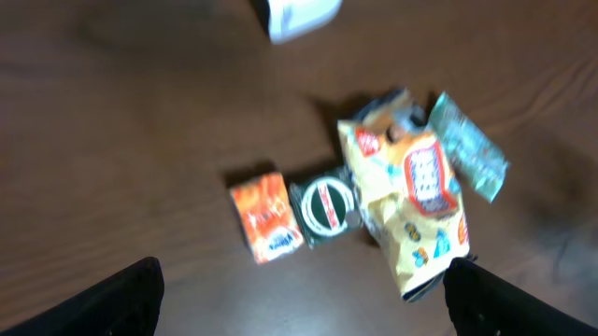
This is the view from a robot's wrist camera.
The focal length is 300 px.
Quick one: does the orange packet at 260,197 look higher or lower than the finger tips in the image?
Higher
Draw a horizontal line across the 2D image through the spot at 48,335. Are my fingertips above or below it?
Above
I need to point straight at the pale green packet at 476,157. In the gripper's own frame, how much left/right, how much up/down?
Right by 8 inches, down by 3 inches
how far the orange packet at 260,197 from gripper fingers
Approx. 7 inches
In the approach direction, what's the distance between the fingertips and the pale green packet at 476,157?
Approx. 10 inches
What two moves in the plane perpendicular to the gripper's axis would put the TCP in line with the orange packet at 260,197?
Left by 1 inch, down by 3 inches
